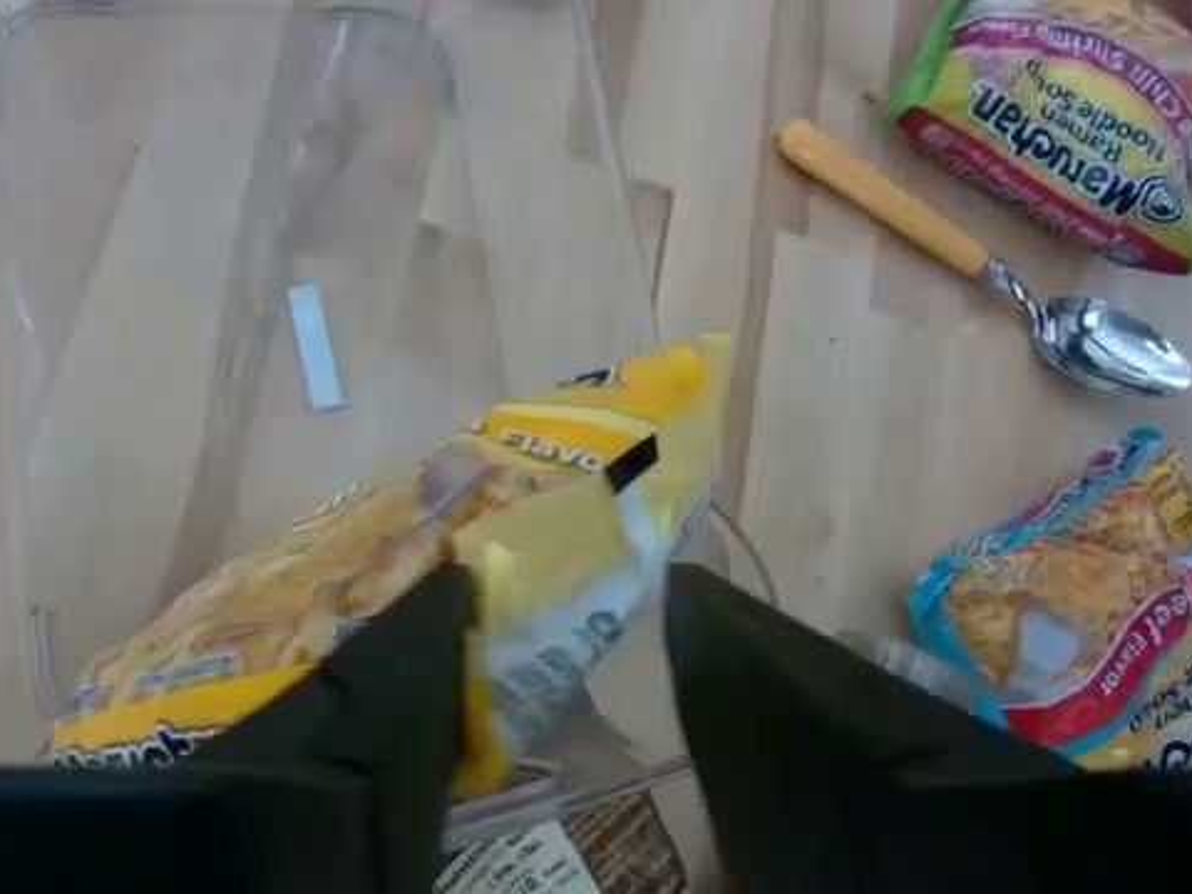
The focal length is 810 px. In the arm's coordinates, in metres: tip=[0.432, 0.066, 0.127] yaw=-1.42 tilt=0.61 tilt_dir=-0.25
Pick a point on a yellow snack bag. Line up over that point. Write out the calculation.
Yellow snack bag: pixel (348, 562)
Spot straight below the gripper: (573, 594)
Gap right in the image ≈ -0.028 m
Gap up in the image ≈ 0.006 m
Image right, in the arm's axes = (cos(yaw), sin(yaw)) = (cos(-1.42), sin(-1.42)) = (0.150, -0.989)
Image up, in the arm's axes = (-sin(yaw), cos(yaw)) = (0.989, 0.150)
Move = gap right × image right + gap up × image up = -0.028 × (0.150, -0.989) + 0.006 × (0.989, 0.150) = (0.002, 0.029) m
Target = tip + move = (0.432, 0.066) + (0.002, 0.029) = (0.434, 0.095) m
Length of the move = √(0.002² + 0.029²) = 0.029 m
Already lined up (within 0.02 m)? 0.029 ≥ 0.02, so no
